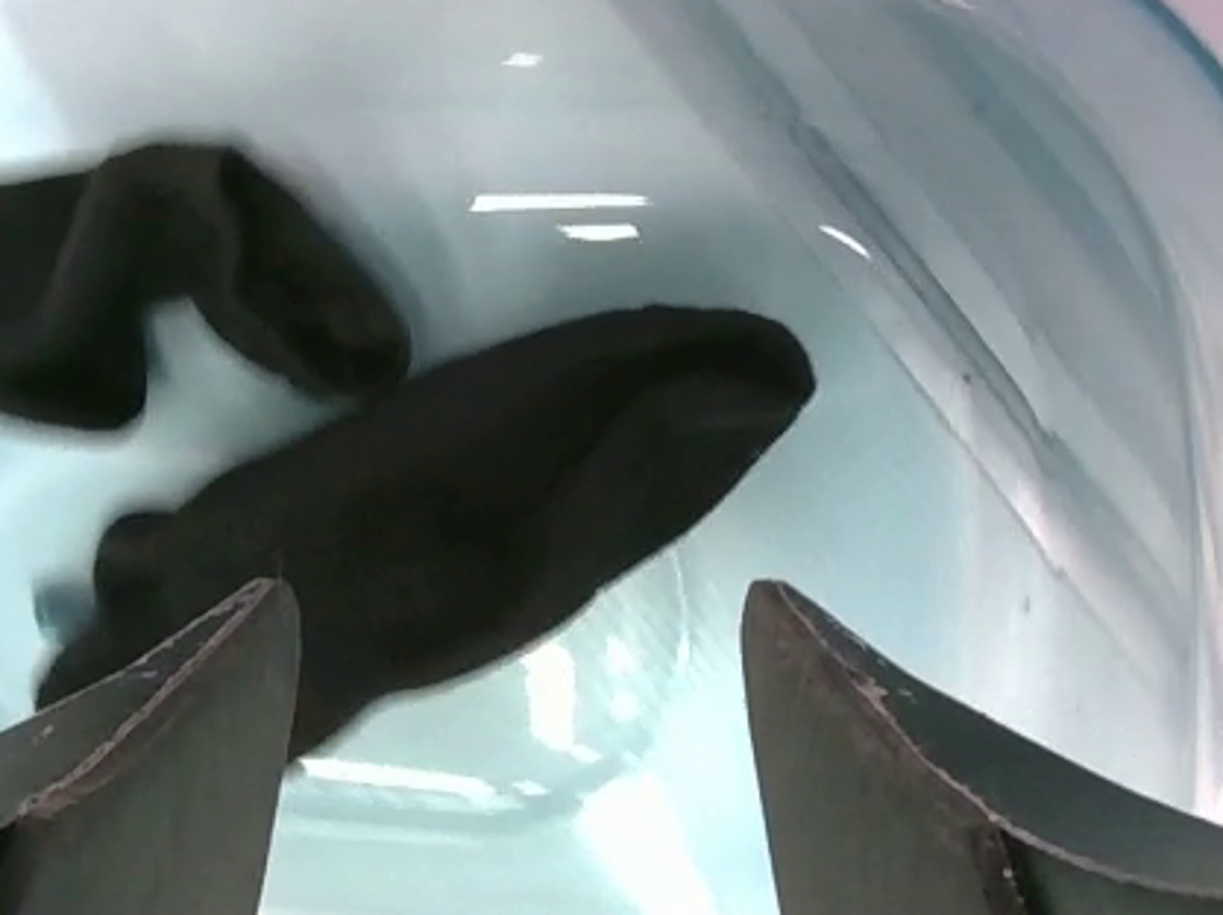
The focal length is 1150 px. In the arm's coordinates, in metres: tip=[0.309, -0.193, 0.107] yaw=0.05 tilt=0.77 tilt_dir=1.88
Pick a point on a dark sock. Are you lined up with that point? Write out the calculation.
Dark sock: pixel (57, 262)
Going straight down, the gripper lands at: (611, 505)
Offset right in the picture ≈ -0.103 m
Offset up in the picture ≈ 0.043 m
Picture right, in the arm's axes = (cos(yaw), sin(yaw)) = (cos(0.05), sin(0.05)) = (0.999, 0.050)
Picture up, in the arm's axes = (-sin(yaw), cos(yaw)) = (-0.050, 0.999)
Move = offset right × picture right + offset up × picture up = -0.103 × (0.999, 0.050) + 0.043 × (-0.050, 0.999) = (-0.105, 0.038) m
Target = tip + move = (0.309, -0.193) + (-0.105, 0.038) = (0.204, -0.155) m
Distance to move = √((-0.105)² + 0.038²) = 0.112 m
Lined up (within 0.02 m)? 0.112 ≥ 0.02, so no
